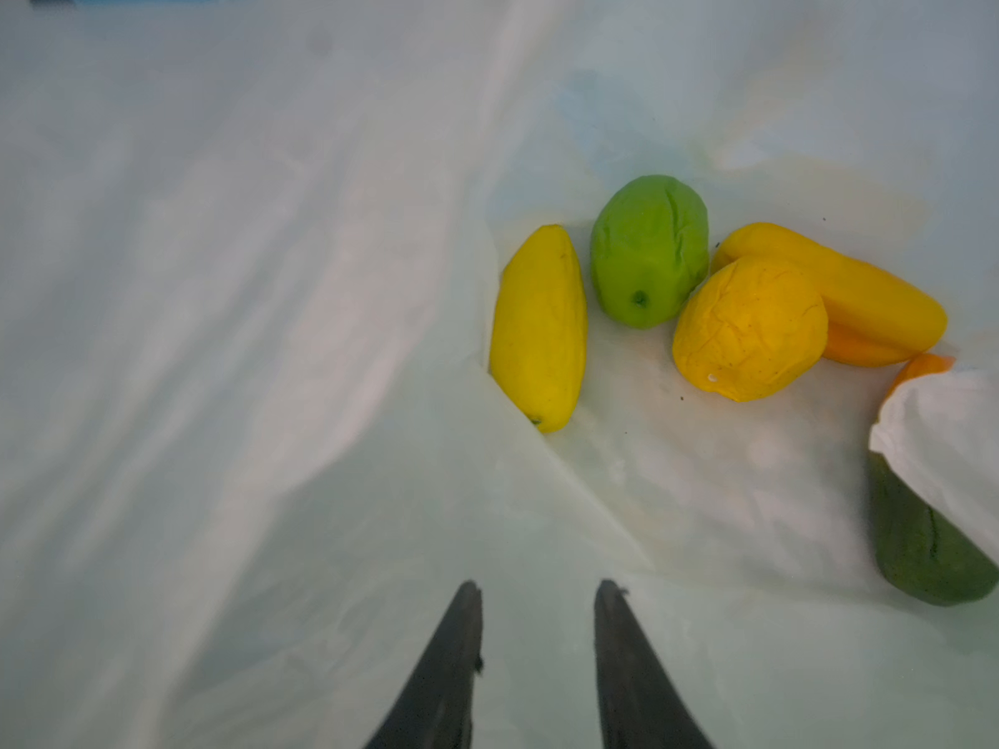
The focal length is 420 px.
Query: Is the part of the bag seen at (226, 201) lost if only the left half of the frame is kept?
Result: no
Query: A vertical line starts at the photo's centre and slides sideways. To cross the wrinkled yellow fruit seen at (751, 334) before reaching a side edge, which way should it slide, right or left?
Result: right
